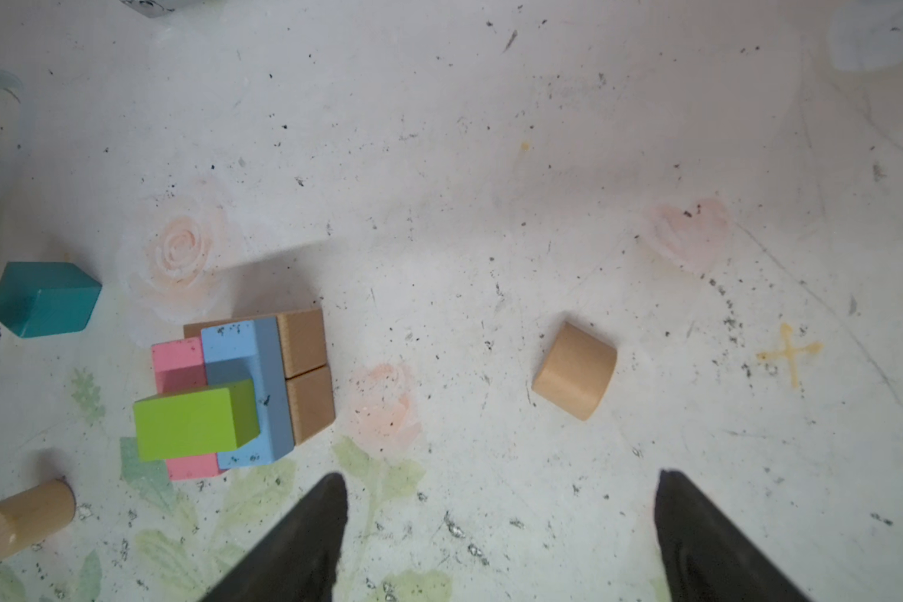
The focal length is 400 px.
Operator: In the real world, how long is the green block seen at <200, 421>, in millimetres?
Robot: 52
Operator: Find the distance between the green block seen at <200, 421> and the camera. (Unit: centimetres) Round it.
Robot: 16
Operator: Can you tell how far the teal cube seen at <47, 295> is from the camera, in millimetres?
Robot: 223
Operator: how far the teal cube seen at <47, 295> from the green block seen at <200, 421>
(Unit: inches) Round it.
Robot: 6
